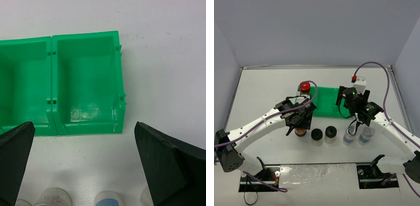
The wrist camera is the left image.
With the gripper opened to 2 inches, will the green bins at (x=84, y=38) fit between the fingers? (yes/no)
No.
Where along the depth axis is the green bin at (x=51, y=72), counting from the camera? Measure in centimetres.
29.3 centimetres or so.
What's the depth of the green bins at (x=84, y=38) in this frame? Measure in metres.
The green bins at (x=84, y=38) sits about 0.306 metres away.
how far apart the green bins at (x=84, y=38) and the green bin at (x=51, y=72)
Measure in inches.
Estimated: 3.4 inches.
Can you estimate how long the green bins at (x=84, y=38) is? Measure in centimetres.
Best guess, 18.3 centimetres.
